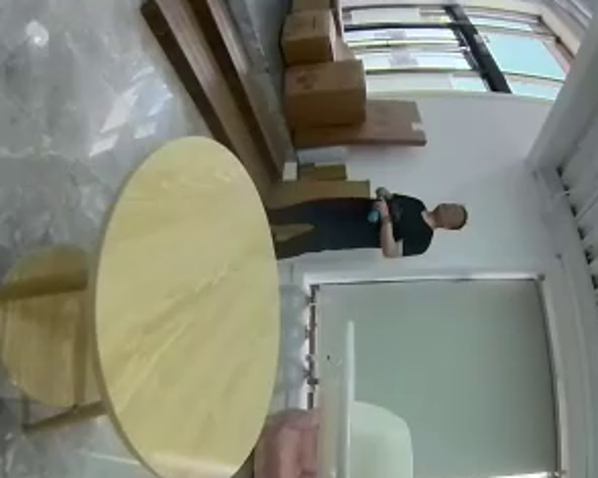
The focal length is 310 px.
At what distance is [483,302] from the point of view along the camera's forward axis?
7.378 feet

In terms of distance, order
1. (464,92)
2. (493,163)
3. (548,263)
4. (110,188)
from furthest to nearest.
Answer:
(464,92), (493,163), (548,263), (110,188)

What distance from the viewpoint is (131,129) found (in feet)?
4.18

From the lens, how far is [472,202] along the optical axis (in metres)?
2.56

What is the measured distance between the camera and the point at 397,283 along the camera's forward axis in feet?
8.24

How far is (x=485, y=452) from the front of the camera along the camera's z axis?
1631 mm

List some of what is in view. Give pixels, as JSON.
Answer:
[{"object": "plate", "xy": [344, 401]}]

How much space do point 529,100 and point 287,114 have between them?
111.57 inches

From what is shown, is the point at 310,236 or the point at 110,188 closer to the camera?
the point at 110,188

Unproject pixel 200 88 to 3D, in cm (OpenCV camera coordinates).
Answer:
(-55.5, -86.8, 175.1)

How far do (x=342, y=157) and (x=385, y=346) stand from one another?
184.8 cm

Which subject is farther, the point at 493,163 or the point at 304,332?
the point at 493,163

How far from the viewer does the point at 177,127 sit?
5.387 ft

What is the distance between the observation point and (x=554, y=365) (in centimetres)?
179.5

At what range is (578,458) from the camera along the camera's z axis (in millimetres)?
1289

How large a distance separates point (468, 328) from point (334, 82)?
2.33 metres

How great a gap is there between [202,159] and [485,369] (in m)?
2.43

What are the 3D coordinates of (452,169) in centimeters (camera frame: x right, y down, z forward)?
(141.7, -71.6, 278.0)
